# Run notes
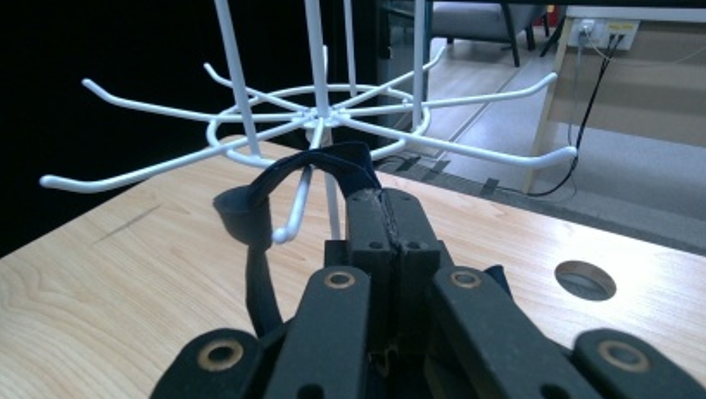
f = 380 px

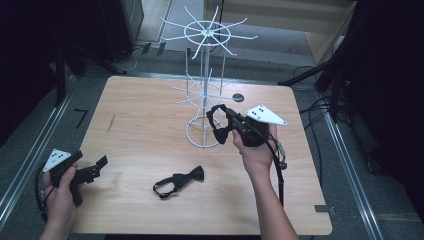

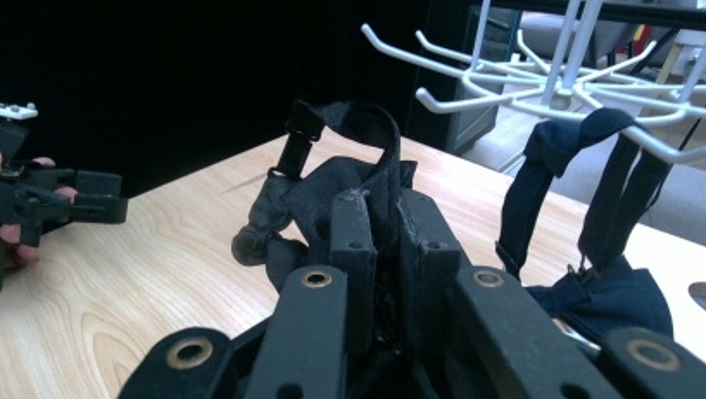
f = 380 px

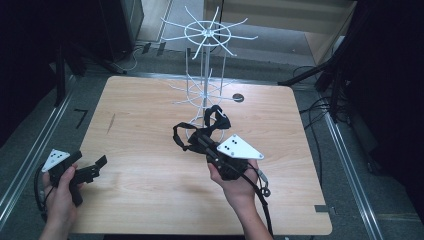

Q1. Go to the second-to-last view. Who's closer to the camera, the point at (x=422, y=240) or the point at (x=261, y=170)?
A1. The point at (x=422, y=240)

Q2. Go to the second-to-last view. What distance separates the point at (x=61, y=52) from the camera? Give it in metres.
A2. Approximately 0.81 meters

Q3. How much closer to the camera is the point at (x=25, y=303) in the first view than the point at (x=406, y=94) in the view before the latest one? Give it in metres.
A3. 1.07 meters

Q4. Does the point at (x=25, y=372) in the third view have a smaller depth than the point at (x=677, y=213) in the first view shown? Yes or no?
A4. Yes

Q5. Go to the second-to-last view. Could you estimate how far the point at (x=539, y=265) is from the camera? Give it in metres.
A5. Approximately 0.37 meters

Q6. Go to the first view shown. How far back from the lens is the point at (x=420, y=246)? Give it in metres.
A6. Approximately 0.08 meters

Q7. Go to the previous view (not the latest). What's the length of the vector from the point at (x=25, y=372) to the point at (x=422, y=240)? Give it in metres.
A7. Approximately 0.34 meters

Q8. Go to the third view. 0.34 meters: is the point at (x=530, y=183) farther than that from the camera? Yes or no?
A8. No

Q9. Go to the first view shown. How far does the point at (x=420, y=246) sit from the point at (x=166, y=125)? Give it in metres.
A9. Approximately 1.30 meters

